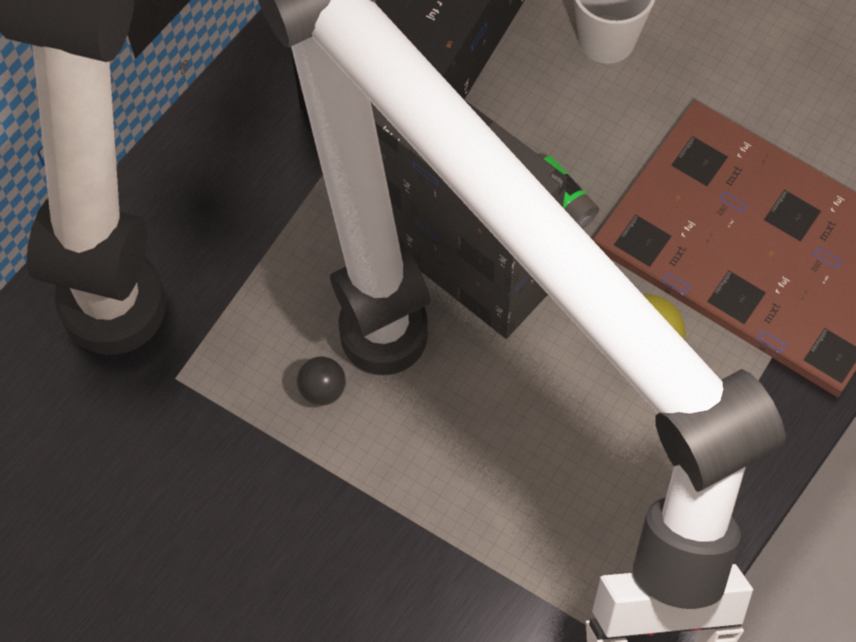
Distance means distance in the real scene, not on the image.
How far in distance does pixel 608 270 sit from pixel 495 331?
387mm

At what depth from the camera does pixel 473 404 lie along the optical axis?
1.41 meters

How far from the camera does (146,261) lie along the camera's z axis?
143.0cm

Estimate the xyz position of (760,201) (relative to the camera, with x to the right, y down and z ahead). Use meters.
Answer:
(0.280, -0.101, 1.466)

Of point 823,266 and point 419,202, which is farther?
point 823,266

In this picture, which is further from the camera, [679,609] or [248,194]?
[248,194]

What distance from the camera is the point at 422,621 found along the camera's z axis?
4.412 ft

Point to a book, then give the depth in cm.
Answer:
(746, 243), 145.0 cm

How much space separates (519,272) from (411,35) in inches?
9.47

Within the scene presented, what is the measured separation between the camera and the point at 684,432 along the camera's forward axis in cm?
104.7

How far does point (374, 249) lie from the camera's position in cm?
126.9

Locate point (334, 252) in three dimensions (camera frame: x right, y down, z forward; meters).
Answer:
(-0.079, -0.058, 1.468)

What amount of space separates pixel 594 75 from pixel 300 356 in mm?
366

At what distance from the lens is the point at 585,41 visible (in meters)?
1.52

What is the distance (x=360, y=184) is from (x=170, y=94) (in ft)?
2.73

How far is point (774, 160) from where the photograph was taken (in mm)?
1481

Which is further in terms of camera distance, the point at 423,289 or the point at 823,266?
the point at 823,266

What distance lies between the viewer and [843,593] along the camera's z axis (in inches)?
80.95
